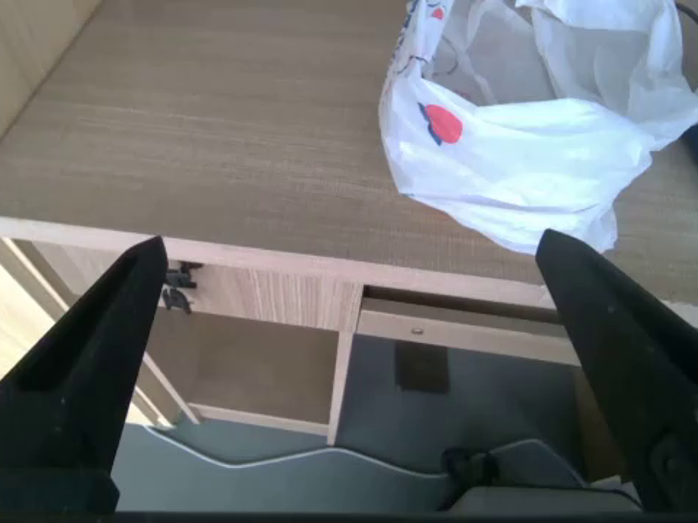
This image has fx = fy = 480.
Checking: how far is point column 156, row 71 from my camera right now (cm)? It's 41.4 cm away.
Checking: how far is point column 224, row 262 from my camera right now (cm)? It's 33.1 cm away.
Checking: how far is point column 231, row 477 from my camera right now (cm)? It's 82.6 cm away.
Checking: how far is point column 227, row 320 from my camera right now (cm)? It's 86.2 cm away.
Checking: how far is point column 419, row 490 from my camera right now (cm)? It's 84.5 cm away.
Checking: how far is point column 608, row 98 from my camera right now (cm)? It's 41.6 cm away.
